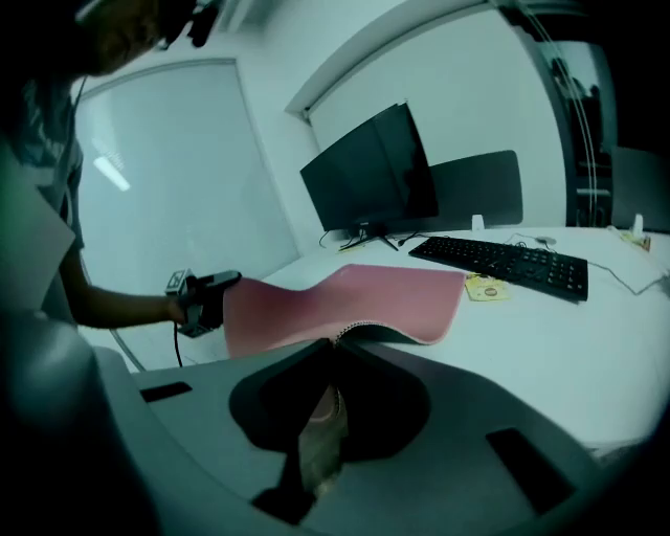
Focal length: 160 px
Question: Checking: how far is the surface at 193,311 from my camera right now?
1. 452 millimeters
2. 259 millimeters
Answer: 2.

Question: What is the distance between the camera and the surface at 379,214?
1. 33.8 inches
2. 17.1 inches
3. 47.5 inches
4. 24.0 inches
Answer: 4.

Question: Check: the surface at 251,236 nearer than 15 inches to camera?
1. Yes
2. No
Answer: 2.

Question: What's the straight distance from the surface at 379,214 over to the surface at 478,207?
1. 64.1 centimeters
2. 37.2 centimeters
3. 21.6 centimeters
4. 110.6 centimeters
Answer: 2.

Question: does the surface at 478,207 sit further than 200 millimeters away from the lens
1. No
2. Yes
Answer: 2.

